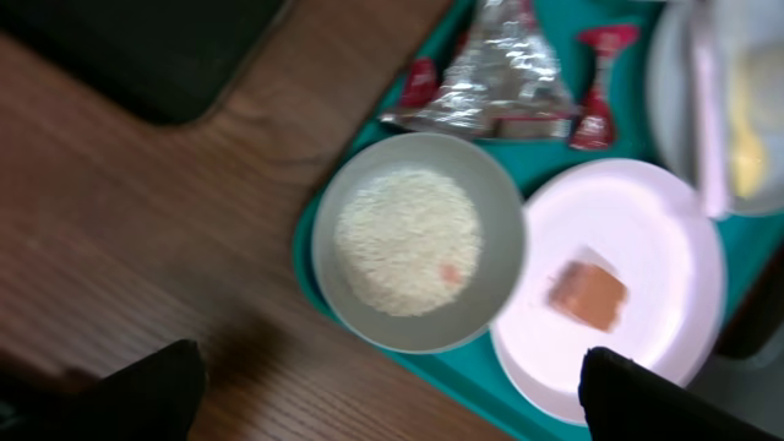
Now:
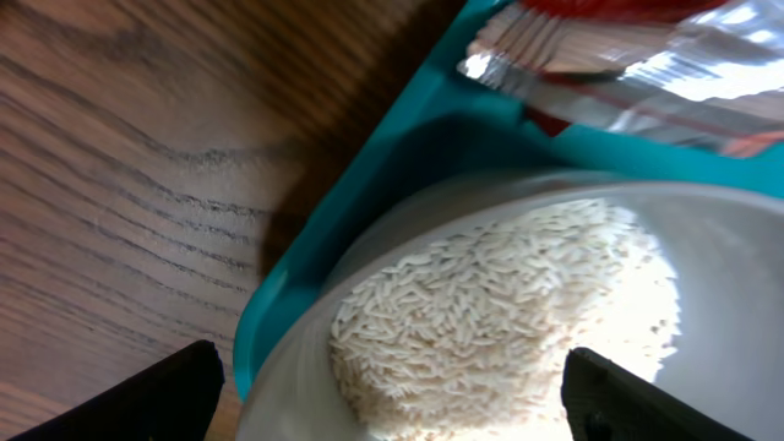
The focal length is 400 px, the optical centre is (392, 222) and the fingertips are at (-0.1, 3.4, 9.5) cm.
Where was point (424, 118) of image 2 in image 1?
[370, 139]
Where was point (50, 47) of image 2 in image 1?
[235, 124]
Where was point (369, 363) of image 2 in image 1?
[352, 249]
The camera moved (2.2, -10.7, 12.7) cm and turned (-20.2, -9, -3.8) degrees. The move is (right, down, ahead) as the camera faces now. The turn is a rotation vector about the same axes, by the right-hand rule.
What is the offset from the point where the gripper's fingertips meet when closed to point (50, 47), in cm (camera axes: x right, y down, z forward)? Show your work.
In image 1: (235, 124)
Lens distortion: small
Without the rotation = (235, 124) rotated by (20.2, 9, 3.8) degrees = (297, -47)
Parallax in x = 297 - 50 = 247 px
Pixels from centre = 297 - 392 = -95 px
Depth = (focal length * move right - pixels from centre * move ahead) / parallax = (400 * 2.2 - (-95) * 12.7) / 247 = (880 - (-1206.5)) / 247 = 2086.5 / 247 = 8.4 cm
Right of the camera = (x - centre x) * depth / focal length = (50 - 392) * 8.4 / 400 = -7.2 cm
Down from the camera = (y - centre y) * depth / focal length = (47 - 222) * 8.4 / 400 = -3.7 cm
From the fingertips = (right, down, depth) - fingertips = (-7.2, -3.7, 8.4) - (-0.1, 3.4, 9.5) = (-7.1, -7.1, -1.1) cm
Between the fingers? no
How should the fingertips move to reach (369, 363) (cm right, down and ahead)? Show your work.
In image 1: (352, 249)
Lens distortion: small
Without the rotation = (352, 249) rotated by (20.2, 9, 3.8) degrees = (418, 104)
Parallax in y = 104 - 363 = -259 px
Pixels from centre = 104 - 222 = -118 px
Depth = (focal length * move down - pixels from centre * move ahead) / parallax = (400 * (-10.7) - (-118) * 12.7) / (-259) = (-4280 - (-1498.6)) / (-259) = -2781.4 / (-259) = 10.7 cm
Right of the camera = (x - centre x) * depth / focal length = (369 - 392) * 10.7 / 400 = -0.6 cm
Down from the camera = (y - centre y) * depth / focal length = (363 - 222) * 10.7 / 400 = 3.8 cm
From the fingertips = (right, down, depth) - fingertips = (-0.6, 3.8, 10.7) - (-0.1, 3.4, 9.5) = (-0.5, 0.4, 1.2) cm
Between the fingers? maybe
